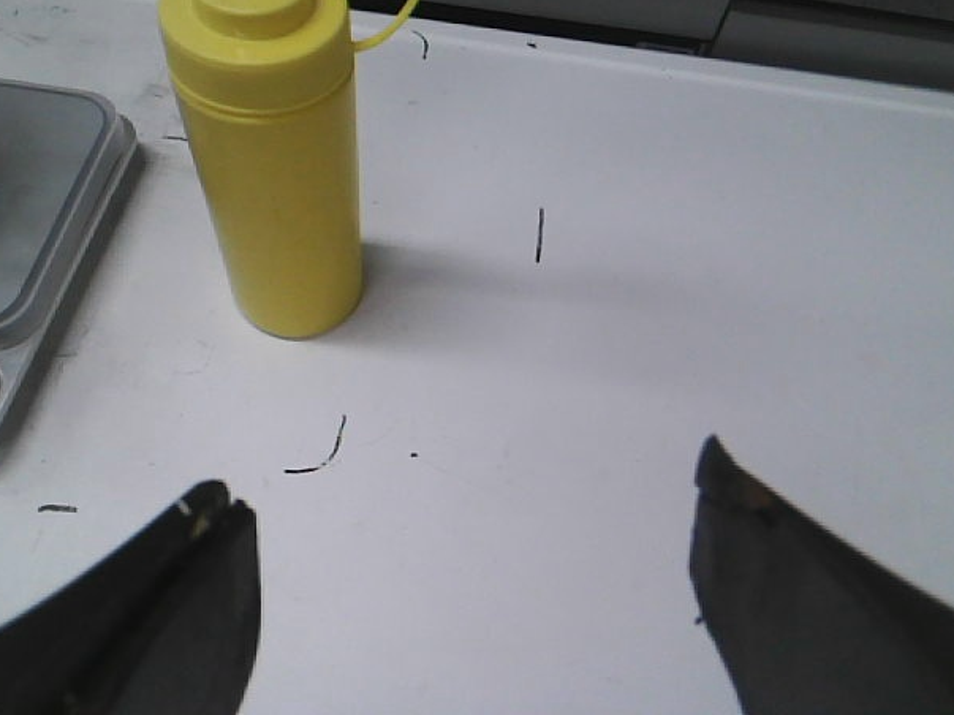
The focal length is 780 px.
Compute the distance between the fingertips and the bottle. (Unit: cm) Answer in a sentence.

The gap between the jaw tips and the bottle is about 18.0 centimetres.

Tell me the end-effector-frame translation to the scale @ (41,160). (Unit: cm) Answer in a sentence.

In the tool frame, the scale is offset from the fingertips by 20.0 centimetres to the left, 1.0 centimetres up and 27.4 centimetres forward.

